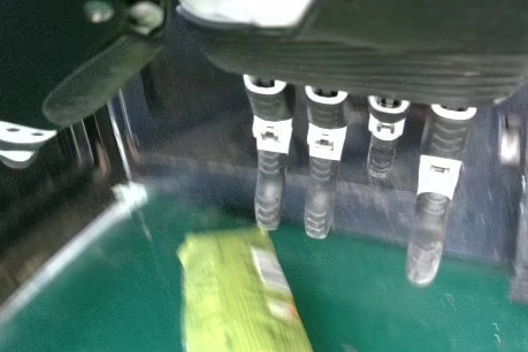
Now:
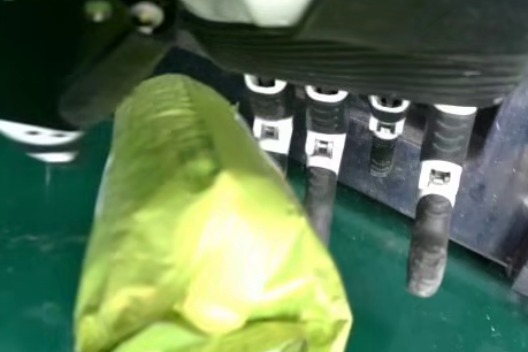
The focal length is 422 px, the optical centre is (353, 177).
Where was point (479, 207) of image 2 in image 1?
[473, 228]
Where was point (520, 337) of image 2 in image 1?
[520, 338]
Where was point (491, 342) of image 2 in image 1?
out of view
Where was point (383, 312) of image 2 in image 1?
out of view
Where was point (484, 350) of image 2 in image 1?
out of view
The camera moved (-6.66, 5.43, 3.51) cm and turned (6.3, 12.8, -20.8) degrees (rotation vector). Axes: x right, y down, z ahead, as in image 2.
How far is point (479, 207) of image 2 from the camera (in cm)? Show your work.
In image 1: (473, 228)
Lens distortion: small
Corrected for the turn = (473, 228) rotated by (-6.3, -12.8, 20.8) degrees = (345, 295)
Shift in x = 345 - 479 = -134 px
Pixels from centre = 345 - 353 = -8 px
Depth = (focal length · move right - pixels from centre · move ahead) / shift = (422 · (-6.66) - (-8) · 3.51) / (-134) = (-2810.52 - (-28.08)) / (-134) = -2782.44 / (-134) = 20.8 cm
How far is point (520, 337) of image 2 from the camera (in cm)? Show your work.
In image 1: (520, 338)
Lens distortion: too large to triangulate
Estimated depth ≈ 16.1 cm
